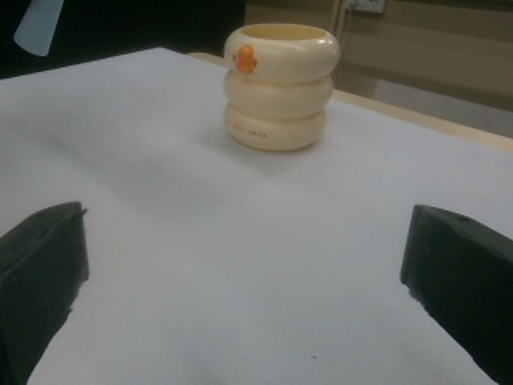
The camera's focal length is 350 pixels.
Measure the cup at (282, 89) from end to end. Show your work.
True size ~ 12.6 cm
Opposite edges: (282, 24), (282, 151)
Apparent size = 151 - 24 = 127 px
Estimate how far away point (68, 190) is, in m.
0.279
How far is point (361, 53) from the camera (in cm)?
163.6
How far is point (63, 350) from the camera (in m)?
0.169
